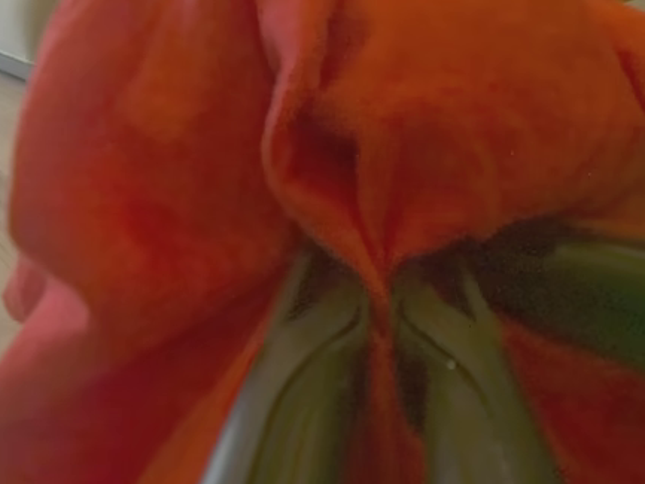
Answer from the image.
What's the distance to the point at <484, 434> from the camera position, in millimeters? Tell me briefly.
Somewhere near 70 mm.
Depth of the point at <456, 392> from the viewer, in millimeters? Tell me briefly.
The depth is 75 mm.
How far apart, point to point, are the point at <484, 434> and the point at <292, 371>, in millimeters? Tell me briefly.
I'd say 22 mm.
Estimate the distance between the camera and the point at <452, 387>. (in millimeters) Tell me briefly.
Somewhere near 76 mm.
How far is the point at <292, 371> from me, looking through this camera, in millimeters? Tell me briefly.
I'd estimate 81 mm.
